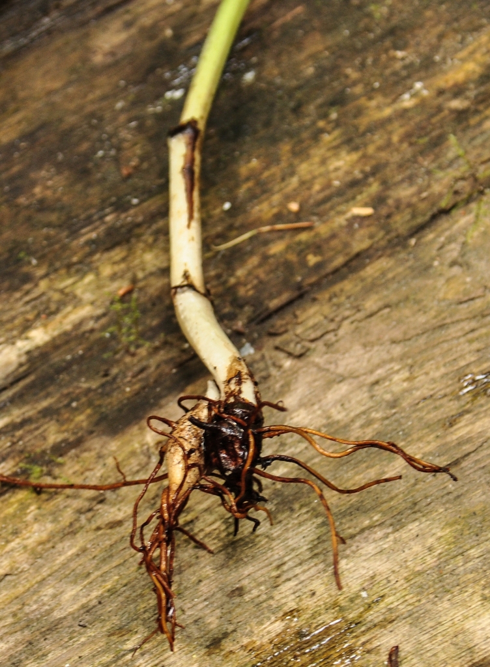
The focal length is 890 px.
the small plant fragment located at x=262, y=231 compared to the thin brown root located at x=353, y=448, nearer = thin brown root
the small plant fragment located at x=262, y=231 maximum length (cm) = 2.8
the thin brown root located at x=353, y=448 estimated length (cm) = 4.6
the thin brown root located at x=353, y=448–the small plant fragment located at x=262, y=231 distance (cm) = 7.1
